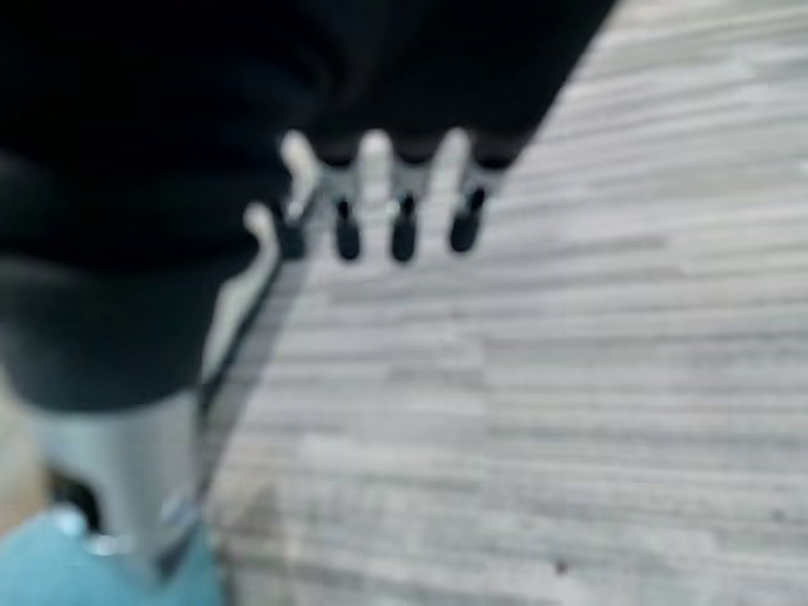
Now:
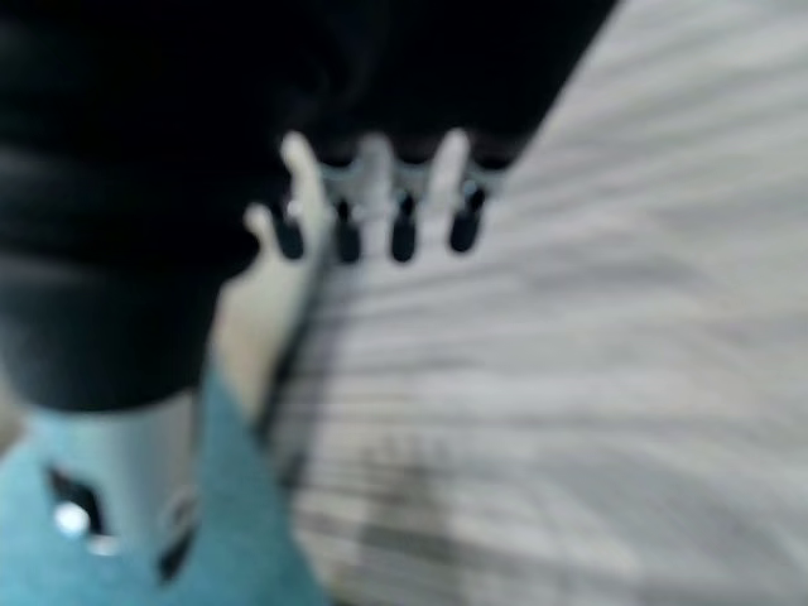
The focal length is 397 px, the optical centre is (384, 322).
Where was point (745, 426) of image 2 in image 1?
[475, 486]
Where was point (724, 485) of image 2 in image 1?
[456, 524]
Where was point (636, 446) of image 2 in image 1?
[416, 496]
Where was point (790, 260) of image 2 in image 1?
[521, 379]
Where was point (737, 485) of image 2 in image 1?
[463, 524]
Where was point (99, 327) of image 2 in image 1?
on the gripper
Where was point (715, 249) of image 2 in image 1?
[486, 364]
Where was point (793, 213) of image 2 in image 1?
[530, 348]
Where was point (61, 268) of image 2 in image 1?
on the gripper
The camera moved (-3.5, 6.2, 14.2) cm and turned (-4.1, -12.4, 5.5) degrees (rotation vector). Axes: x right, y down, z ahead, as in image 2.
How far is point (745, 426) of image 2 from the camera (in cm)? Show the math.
Match in image 1: (475, 486)
Lens distortion: small
Without the rotation = (475, 486) rotated by (4.1, 12.4, -5.5) degrees = (583, 451)
Parallax in x = 583 - 745 = -162 px
Pixels from centre = 583 - 384 = 199 px
Depth = (focal length * move right - pixels from centre * move ahead) / parallax = (397 * (-3.5) - 199 * 14.2) / (-162) = (-1389.5 - 2825.8) / (-162) = -4215.3 / (-162) = 26.0 cm
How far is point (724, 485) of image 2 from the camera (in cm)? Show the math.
Match in image 1: (456, 524)
Lens distortion: small
Without the rotation = (456, 524) rotated by (4.1, 12.4, -5.5) degrees = (565, 490)
Parallax in x = 565 - 724 = -159 px
Pixels from centre = 565 - 384 = 181 px
Depth = (focal length * move right - pixels from centre * move ahead) / parallax = (397 * (-3.5) - 181 * 14.2) / (-159) = (-1389.5 - 2570.2) / (-159) = -3959.7 / (-159) = 24.9 cm
